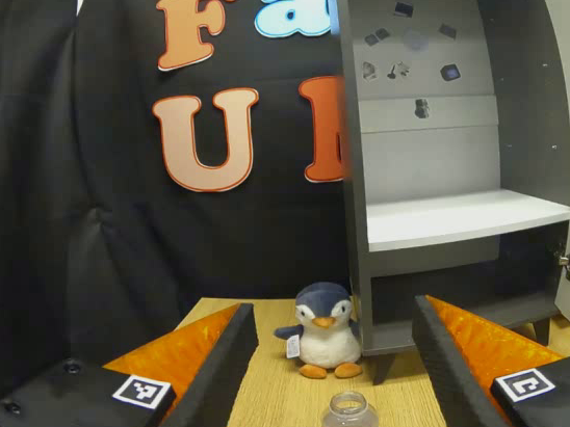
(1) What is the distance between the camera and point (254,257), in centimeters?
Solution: approximately 77.9 centimeters
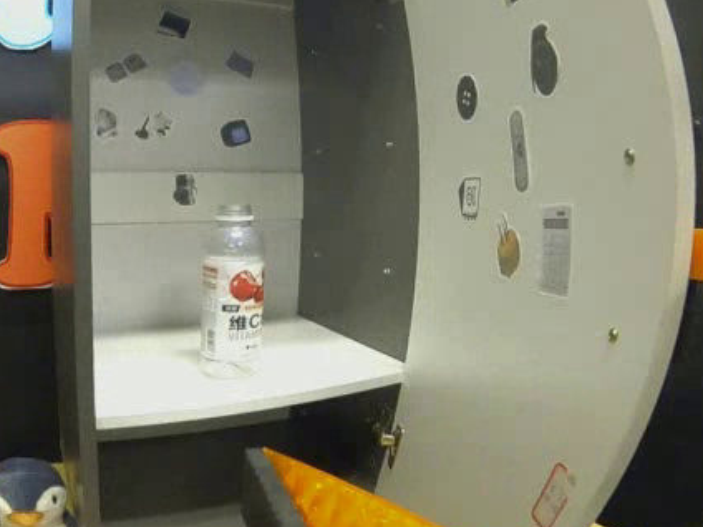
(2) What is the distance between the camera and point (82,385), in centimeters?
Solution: approximately 38.9 centimeters
